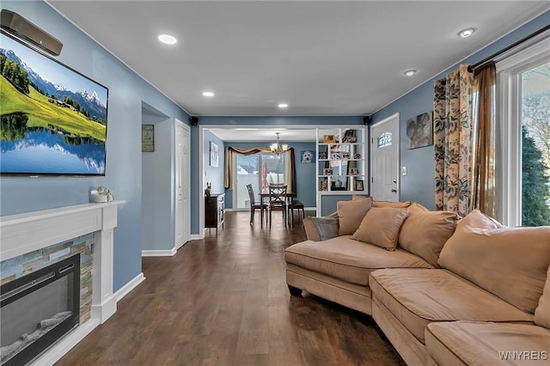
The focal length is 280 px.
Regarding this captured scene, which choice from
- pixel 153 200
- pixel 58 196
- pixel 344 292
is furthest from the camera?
pixel 153 200

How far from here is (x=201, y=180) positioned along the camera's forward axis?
5230 millimetres

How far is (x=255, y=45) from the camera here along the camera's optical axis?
8.16 ft

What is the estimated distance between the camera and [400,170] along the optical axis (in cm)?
421

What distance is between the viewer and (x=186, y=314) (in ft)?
7.85

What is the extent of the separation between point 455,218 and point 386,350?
3.67 feet

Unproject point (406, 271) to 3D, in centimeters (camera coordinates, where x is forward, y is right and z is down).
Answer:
(204, 94, 63)

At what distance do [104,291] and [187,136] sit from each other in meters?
3.25

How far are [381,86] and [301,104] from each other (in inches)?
49.9

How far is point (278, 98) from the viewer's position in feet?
13.7

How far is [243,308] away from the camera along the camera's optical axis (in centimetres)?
247

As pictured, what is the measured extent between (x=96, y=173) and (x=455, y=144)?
322cm

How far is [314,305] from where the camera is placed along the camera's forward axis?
254 centimetres

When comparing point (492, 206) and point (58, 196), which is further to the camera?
point (492, 206)

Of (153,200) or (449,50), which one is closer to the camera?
(449,50)

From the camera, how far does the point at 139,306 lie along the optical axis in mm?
2568

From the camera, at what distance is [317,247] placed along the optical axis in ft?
8.54

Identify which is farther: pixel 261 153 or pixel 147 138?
pixel 261 153

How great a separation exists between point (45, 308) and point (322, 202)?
4306 millimetres

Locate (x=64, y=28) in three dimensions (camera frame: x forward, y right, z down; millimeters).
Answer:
(2029, -1504, -1100)

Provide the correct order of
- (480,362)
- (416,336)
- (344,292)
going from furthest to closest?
(344,292), (416,336), (480,362)

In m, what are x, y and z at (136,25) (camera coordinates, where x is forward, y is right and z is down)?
(2.14, -1.05, -1.19)

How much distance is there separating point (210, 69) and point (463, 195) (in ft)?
9.15
